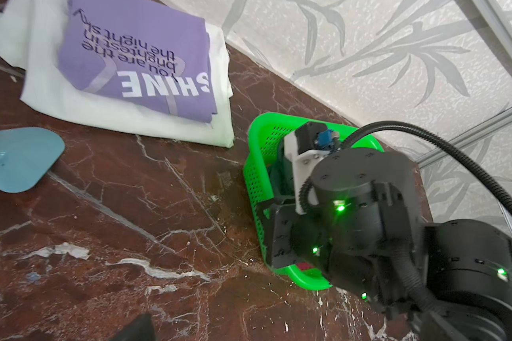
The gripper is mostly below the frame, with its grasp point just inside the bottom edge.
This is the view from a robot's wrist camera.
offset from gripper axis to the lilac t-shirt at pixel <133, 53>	21.4 cm to the left, 6.5 cm up
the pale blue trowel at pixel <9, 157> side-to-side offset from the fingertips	28.2 cm to the left
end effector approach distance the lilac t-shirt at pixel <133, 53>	35.7 cm
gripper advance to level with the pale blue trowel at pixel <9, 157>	19.5 cm
